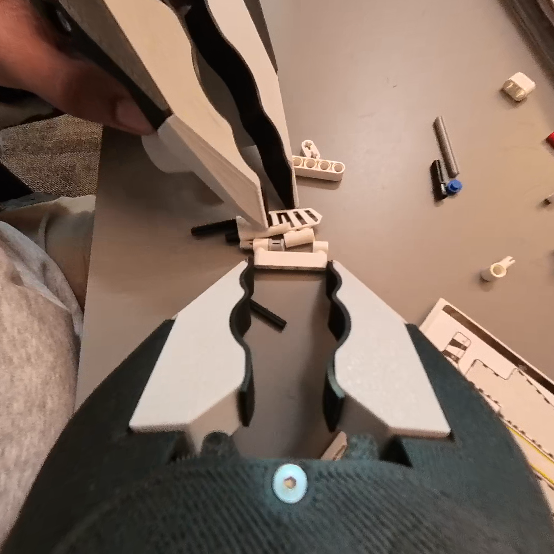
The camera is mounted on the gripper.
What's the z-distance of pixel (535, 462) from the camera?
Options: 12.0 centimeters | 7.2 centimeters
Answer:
12.0 centimeters
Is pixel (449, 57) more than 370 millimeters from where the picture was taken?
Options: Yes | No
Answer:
No
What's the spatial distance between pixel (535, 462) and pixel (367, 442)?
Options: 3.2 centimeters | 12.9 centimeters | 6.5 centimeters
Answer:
12.9 centimeters
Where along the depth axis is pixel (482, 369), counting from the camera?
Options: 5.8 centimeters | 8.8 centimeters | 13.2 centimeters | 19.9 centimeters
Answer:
13.2 centimeters
